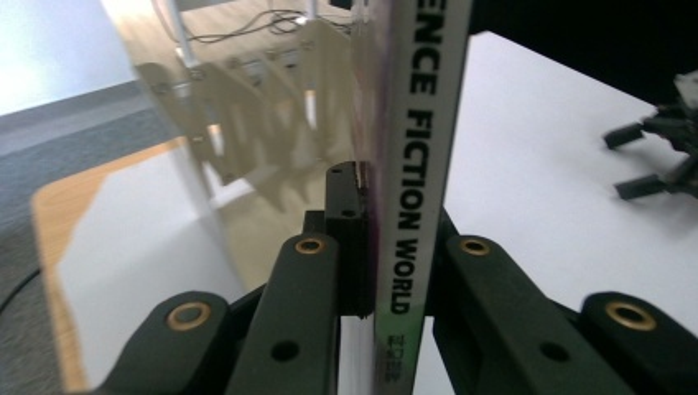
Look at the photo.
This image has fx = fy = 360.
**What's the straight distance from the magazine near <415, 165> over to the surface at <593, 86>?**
26.5 inches

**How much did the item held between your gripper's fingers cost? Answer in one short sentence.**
I can't tell its price from this photo.

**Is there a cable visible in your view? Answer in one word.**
Yes

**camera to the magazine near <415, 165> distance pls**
2.3 inches

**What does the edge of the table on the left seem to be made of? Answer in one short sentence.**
It seems to be made of light-coloured wood.

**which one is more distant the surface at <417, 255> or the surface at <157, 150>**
the surface at <157, 150>

